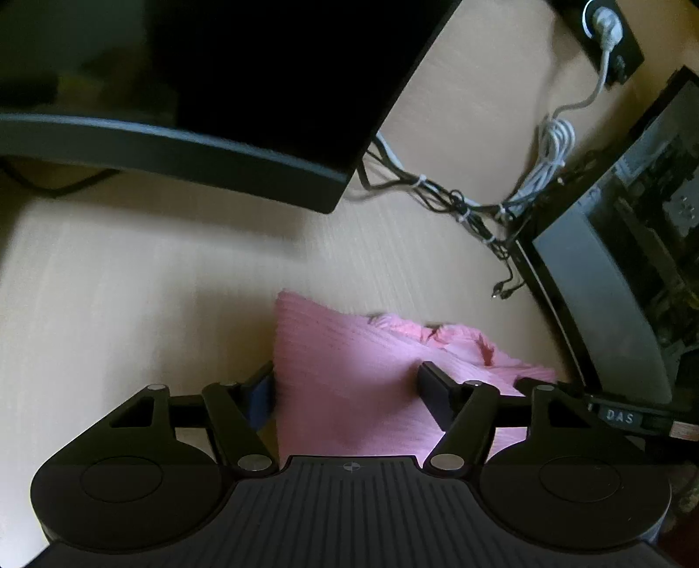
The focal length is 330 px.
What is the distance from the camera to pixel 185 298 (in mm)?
167

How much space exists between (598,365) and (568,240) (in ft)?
0.55

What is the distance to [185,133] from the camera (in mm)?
84

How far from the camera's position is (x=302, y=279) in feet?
0.72

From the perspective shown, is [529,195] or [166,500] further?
[529,195]

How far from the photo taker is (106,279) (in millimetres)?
145

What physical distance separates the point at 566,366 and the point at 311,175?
408 millimetres

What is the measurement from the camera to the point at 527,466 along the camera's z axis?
0.06 m

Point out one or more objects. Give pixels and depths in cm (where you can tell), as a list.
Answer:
- pink ribbed garment [358, 362]
- light wooden desk [130, 284]: 15.2 cm
- dark monitor [261, 88]: 8.1 cm
- power strip [631, 50]

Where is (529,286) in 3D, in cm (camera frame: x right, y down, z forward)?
(24.7, -0.6, 40.8)

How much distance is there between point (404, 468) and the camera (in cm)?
6.0

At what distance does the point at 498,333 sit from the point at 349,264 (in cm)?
17.3

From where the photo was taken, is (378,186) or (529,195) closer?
(378,186)

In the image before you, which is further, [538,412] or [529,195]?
[529,195]

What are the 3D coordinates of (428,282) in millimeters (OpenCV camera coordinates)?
(69, -8, 290)

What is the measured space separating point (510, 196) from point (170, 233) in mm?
454

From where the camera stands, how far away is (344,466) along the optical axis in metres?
0.06

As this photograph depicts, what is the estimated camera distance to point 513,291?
372 millimetres
